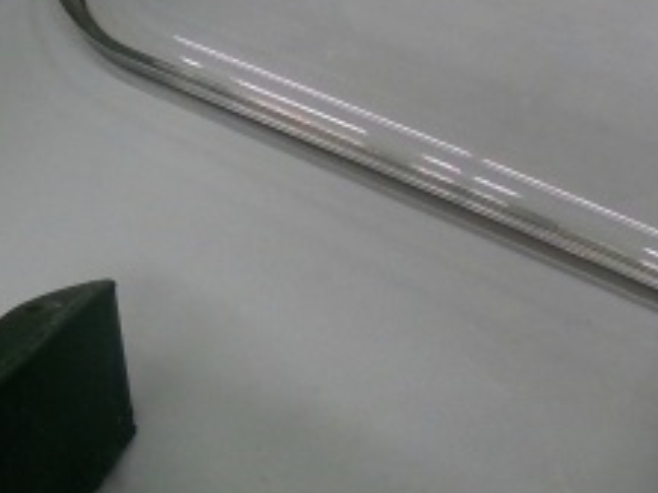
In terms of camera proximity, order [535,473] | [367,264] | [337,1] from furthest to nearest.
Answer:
1. [337,1]
2. [367,264]
3. [535,473]

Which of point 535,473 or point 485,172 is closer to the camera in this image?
point 535,473

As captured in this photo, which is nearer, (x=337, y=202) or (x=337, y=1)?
(x=337, y=202)

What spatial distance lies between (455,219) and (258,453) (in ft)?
0.22

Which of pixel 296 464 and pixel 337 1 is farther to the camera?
pixel 337 1

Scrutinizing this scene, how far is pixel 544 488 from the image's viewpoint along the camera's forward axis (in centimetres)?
12.3

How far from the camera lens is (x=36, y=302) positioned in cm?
9.1

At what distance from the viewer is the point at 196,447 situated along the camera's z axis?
0.438 feet

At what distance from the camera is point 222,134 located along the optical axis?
166 millimetres

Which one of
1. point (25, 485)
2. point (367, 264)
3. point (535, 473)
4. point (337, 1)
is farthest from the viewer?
point (337, 1)

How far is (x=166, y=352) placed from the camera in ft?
0.47

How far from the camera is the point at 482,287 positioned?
142 mm

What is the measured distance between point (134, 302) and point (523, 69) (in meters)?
0.11

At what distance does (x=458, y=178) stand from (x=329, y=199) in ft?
0.10

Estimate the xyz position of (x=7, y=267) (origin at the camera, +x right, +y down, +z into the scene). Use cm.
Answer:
(-7.4, 0.5, 15.6)

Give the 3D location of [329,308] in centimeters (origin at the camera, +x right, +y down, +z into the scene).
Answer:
(0.0, 1.4, 14.3)

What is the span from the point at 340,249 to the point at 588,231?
58 mm

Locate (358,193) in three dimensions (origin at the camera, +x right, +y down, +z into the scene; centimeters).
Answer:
(0.7, -1.3, 15.5)

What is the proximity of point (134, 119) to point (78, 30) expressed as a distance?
0.03 meters

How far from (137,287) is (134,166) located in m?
0.03

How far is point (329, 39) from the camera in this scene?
0.17m

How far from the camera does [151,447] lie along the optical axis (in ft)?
0.44

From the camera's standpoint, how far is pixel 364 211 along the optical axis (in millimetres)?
153
